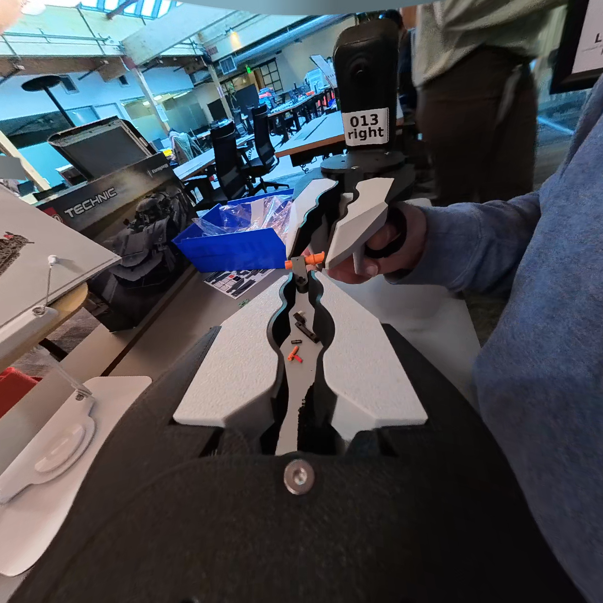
Prompt: Depth to the spot at pixel (466, 430), please.
Response: Roughly 61 mm.

Prompt: How much distance lies between the spot at pixel (410, 226) and the spot at pixel (7, 34), point to point?
Response: Roughly 7401 mm.

Prompt: When you look at this photo, can you tell me which of the two, the spot at pixel (139, 163) or the spot at pixel (582, 503), is positioned farther away from the camera that took it?
Response: The spot at pixel (139, 163).

Prompt: Can you measure the spot at pixel (466, 430) to the spot at pixel (12, 295)?
Response: Roughly 443 mm.

Prompt: which is deeper the spot at pixel (12, 295) or the spot at pixel (7, 34)
Response: The spot at pixel (7, 34).

Prompt: how far between the spot at pixel (185, 417) and the spot at pixel (582, 503)
Response: Roughly 218 mm.

Prompt: The spot at pixel (410, 226) — depth?
Response: Roughly 257 mm.

